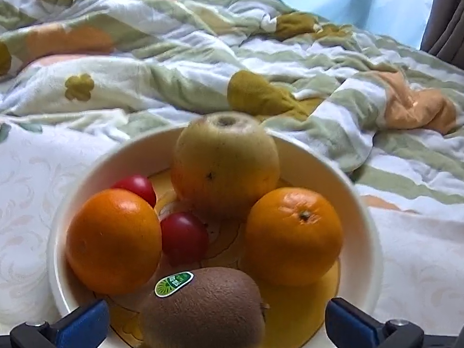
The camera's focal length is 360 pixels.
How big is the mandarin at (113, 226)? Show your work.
Physical span ≈ 5.7 cm
Opposite edges: (113, 189), (113, 294)
Apparent span = 294 - 189 = 105 px
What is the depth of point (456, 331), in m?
0.19
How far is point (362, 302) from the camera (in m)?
0.18
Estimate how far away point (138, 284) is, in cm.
18.6
